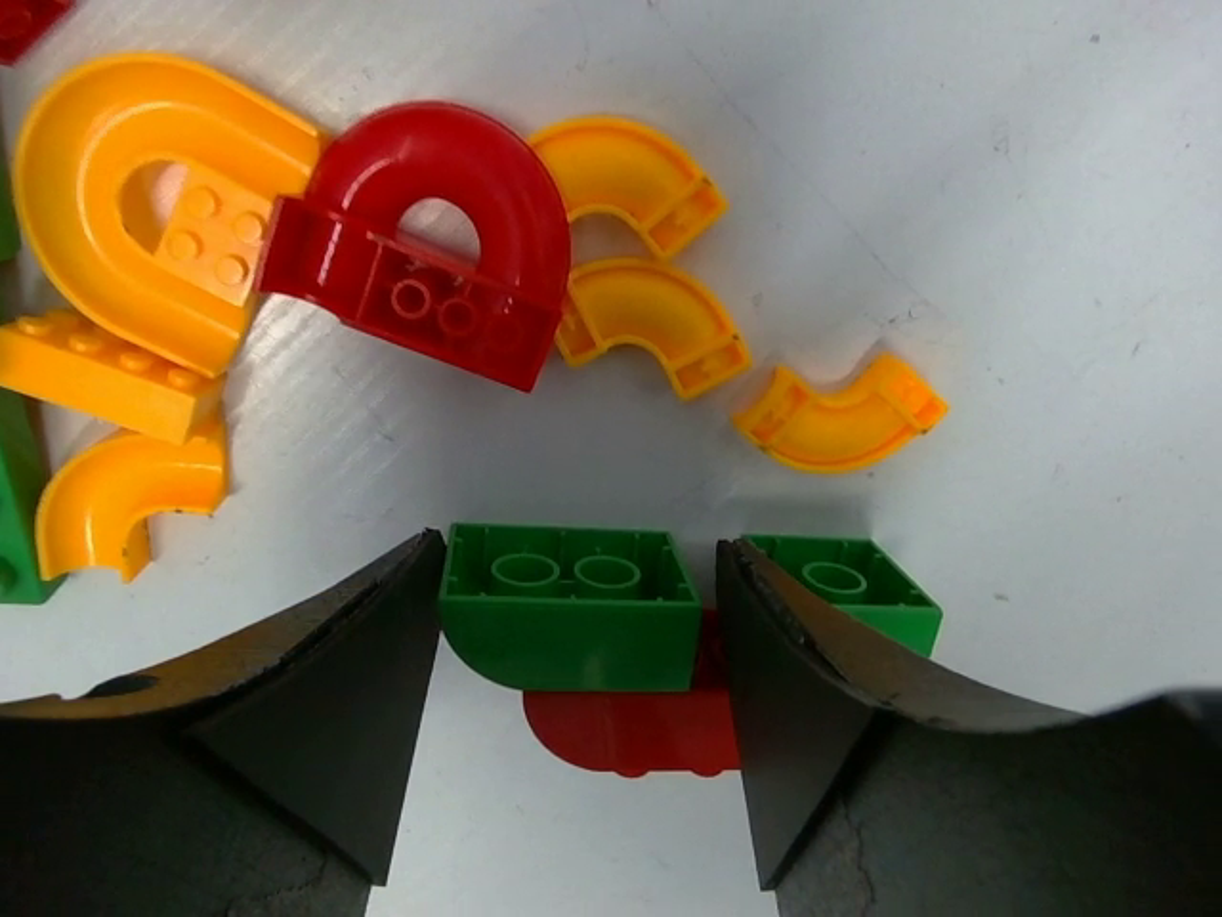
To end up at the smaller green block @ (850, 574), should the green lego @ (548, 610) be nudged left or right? Right
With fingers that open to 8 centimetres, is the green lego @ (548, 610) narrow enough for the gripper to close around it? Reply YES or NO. YES
